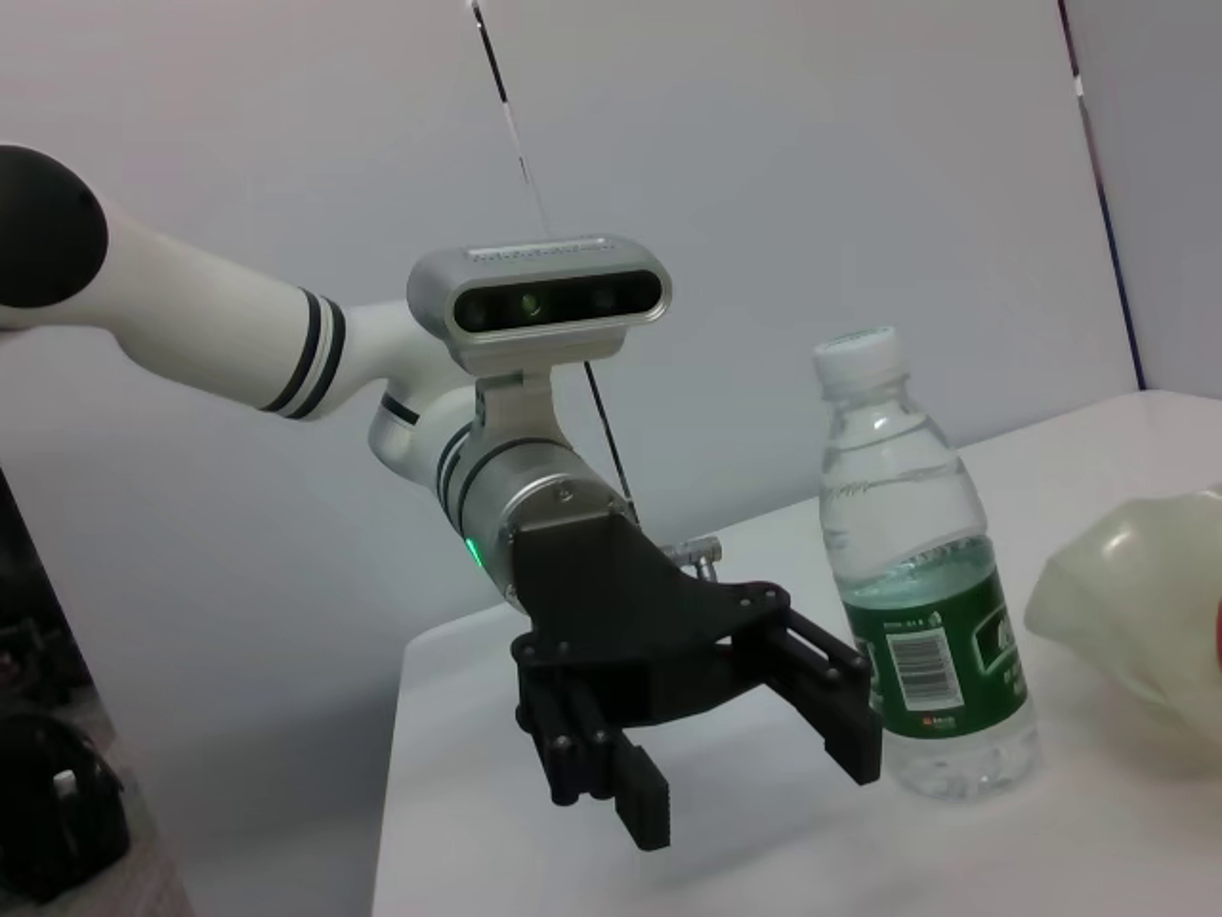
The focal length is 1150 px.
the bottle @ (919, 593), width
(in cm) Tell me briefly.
Close to 5.8 centimeters.
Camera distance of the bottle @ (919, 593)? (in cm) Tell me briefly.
Roughly 42.0 centimeters from the viewpoint.
